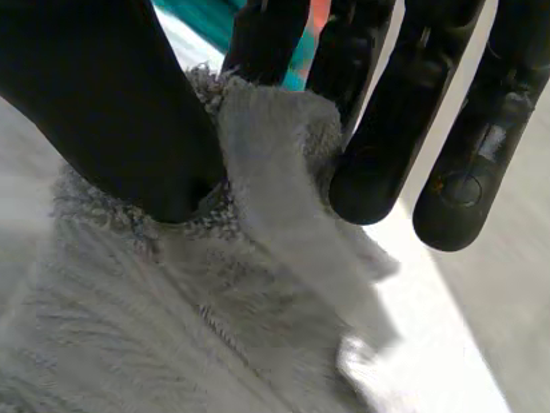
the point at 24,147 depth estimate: 26 cm
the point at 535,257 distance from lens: 58 cm
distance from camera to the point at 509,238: 61 cm
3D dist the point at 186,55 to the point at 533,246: 43 cm
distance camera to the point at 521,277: 58 cm
